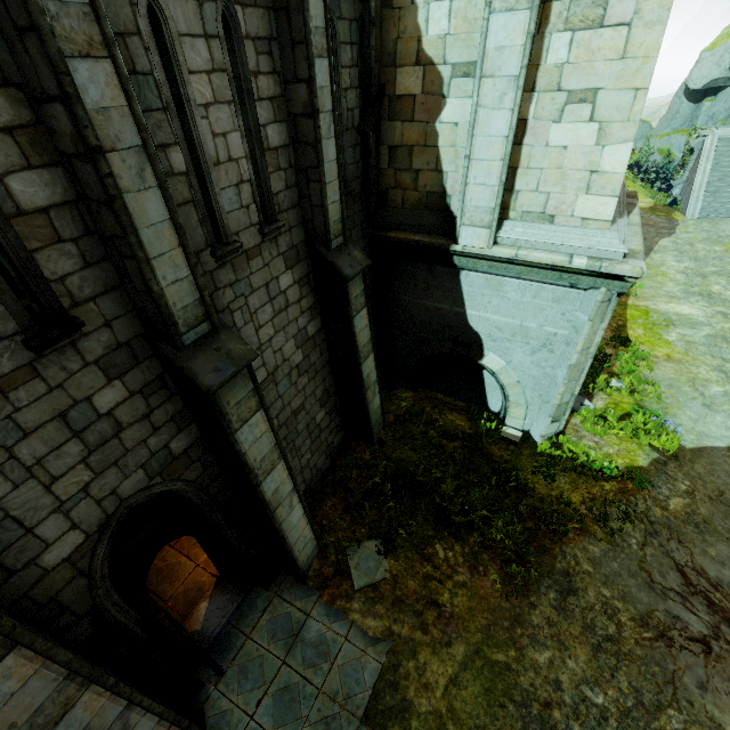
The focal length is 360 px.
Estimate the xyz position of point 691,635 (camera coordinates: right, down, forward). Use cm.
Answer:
(582, 482, 650)

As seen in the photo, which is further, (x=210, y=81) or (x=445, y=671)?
(x=445, y=671)

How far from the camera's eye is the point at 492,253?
282 inches

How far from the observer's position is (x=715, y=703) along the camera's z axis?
5812 millimetres

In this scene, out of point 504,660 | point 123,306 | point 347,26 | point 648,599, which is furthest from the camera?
point 648,599

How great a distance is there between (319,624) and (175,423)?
482cm

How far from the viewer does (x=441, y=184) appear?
7422 millimetres

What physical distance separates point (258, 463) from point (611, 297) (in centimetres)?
700

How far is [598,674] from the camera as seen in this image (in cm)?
614

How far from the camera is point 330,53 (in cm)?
510

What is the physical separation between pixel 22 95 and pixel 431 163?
20.7 feet

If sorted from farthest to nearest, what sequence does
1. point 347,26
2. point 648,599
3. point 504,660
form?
point 648,599
point 504,660
point 347,26

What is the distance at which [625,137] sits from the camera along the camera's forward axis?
5777 millimetres

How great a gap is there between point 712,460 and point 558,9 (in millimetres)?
10302

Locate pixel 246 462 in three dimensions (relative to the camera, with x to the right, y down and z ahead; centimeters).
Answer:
(-169, 140, 523)

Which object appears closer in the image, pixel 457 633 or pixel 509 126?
pixel 509 126

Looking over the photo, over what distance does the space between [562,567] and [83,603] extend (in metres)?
7.90

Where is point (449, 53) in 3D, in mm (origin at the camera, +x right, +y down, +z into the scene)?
(1465, -5379, 6293)

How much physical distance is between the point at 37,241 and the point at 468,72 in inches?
270

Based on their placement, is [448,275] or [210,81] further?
[448,275]

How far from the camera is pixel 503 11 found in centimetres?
536

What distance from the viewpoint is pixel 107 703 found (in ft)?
13.3

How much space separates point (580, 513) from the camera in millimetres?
7797
